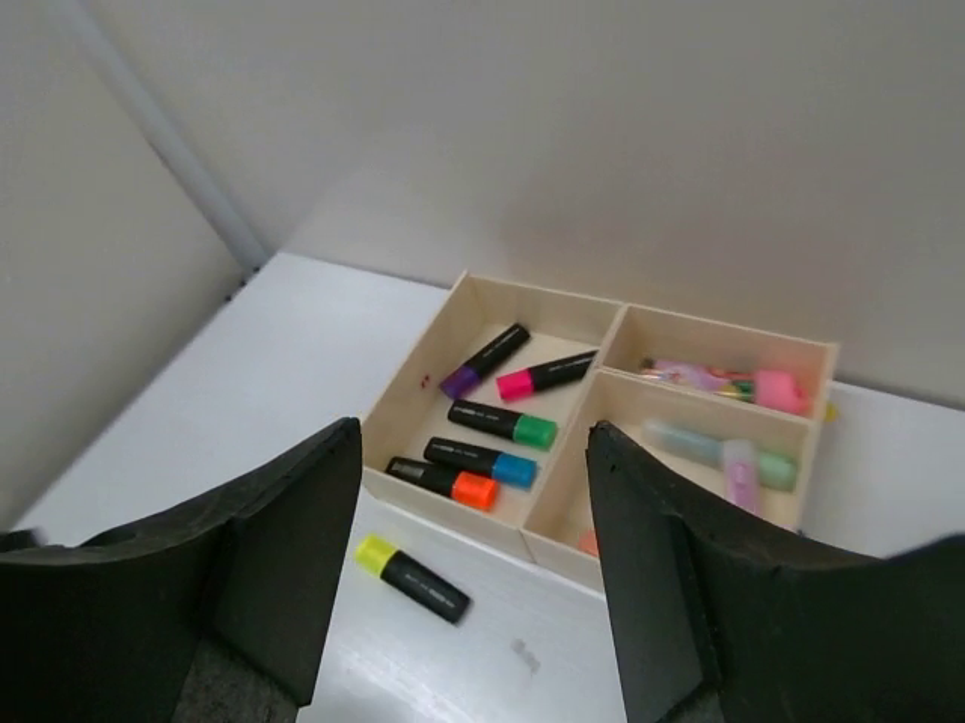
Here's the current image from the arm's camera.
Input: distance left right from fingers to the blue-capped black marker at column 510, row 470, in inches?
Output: Right by 0.7 in.
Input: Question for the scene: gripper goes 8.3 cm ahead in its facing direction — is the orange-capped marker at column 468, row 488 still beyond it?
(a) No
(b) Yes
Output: b
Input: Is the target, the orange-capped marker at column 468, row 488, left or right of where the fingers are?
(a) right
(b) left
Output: b
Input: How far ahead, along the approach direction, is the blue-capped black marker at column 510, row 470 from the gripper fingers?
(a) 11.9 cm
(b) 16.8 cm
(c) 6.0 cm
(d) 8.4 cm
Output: b
